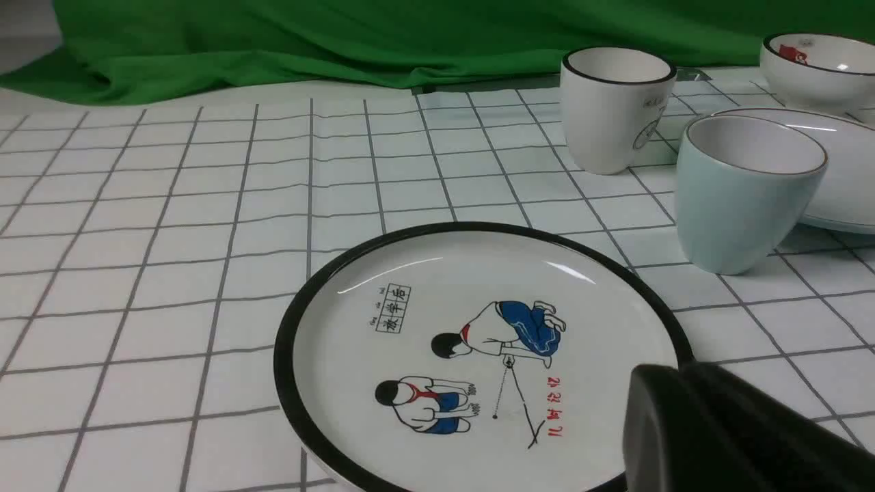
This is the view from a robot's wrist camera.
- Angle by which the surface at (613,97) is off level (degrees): 79
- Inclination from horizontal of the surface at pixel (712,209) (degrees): 78
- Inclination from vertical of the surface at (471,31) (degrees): 2
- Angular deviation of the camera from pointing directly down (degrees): 54
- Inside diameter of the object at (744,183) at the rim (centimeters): 7.3
